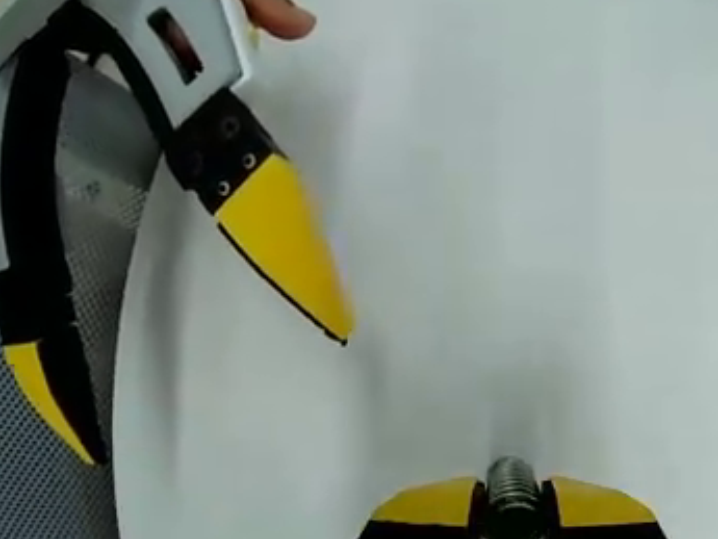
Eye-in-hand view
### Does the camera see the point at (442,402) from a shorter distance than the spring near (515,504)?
no

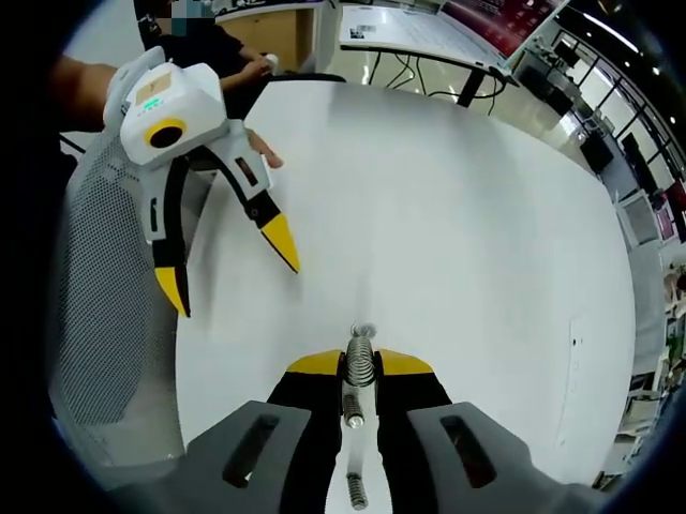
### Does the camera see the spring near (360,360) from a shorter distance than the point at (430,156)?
yes

